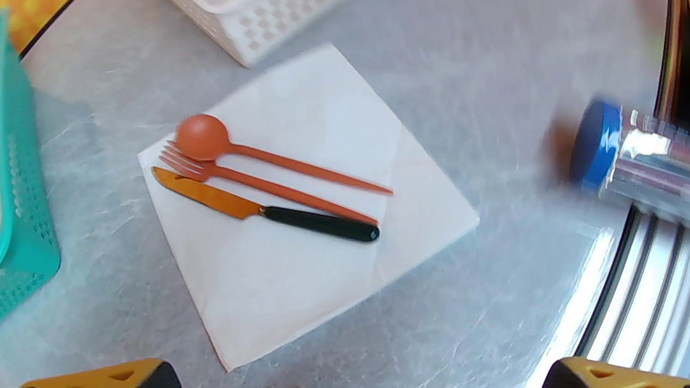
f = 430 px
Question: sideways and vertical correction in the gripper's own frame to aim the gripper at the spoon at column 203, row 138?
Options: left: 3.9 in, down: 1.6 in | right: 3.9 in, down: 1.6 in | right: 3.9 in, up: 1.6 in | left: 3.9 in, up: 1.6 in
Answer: left: 3.9 in, down: 1.6 in

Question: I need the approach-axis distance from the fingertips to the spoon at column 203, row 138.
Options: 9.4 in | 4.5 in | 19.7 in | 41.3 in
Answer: 9.4 in

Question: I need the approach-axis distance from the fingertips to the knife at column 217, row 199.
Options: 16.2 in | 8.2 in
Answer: 8.2 in

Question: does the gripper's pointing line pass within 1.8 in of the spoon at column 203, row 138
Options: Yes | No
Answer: No

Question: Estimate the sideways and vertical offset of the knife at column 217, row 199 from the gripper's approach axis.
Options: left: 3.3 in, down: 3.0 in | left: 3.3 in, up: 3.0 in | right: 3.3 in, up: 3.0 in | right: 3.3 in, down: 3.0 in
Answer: left: 3.3 in, down: 3.0 in

